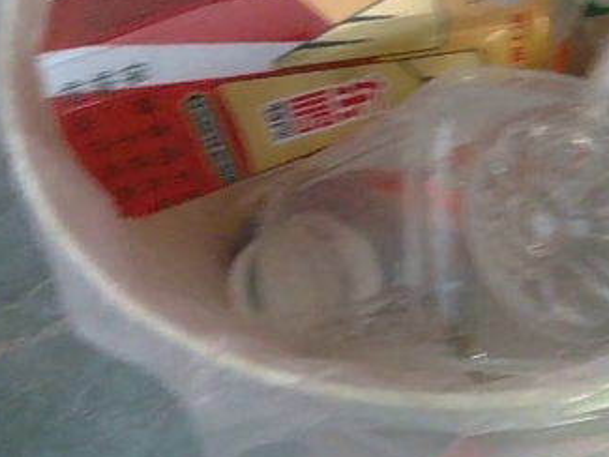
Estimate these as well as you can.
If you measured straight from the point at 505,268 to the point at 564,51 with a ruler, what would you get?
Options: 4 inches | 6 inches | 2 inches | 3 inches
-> 4 inches
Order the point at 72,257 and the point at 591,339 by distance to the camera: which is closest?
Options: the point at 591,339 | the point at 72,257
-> the point at 591,339
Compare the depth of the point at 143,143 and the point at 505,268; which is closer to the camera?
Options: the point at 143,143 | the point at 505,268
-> the point at 505,268
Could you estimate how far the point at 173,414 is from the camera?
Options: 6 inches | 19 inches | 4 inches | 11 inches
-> 19 inches
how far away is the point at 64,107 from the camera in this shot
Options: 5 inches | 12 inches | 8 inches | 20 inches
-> 8 inches
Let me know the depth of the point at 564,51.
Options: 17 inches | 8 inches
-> 8 inches
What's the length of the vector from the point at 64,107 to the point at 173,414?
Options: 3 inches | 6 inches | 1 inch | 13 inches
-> 13 inches
